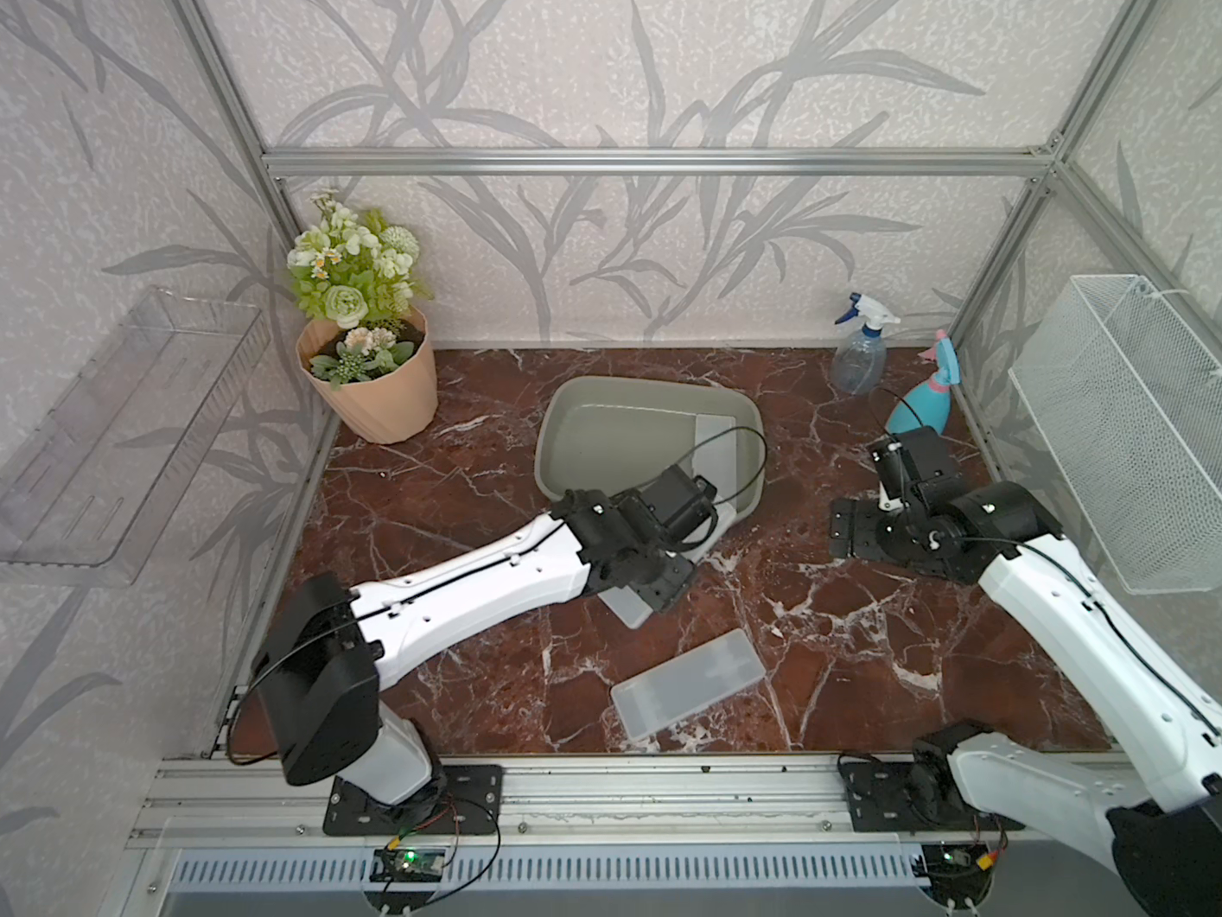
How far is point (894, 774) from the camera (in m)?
0.76
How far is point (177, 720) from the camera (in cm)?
80.9
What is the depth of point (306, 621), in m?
0.44
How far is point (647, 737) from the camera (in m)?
0.80
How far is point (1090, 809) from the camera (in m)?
0.48
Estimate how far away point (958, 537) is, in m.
0.53
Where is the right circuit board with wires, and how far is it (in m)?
(960, 875), 0.725 m
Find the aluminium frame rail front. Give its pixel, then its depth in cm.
(549, 805), 75.8 cm
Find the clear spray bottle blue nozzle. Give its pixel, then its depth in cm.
(859, 362), 116.7 cm
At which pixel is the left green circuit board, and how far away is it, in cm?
(387, 864), 71.3 cm
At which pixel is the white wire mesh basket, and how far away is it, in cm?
(1193, 497), 61.3 cm
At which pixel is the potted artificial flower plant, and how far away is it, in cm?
(372, 354), 95.8 cm
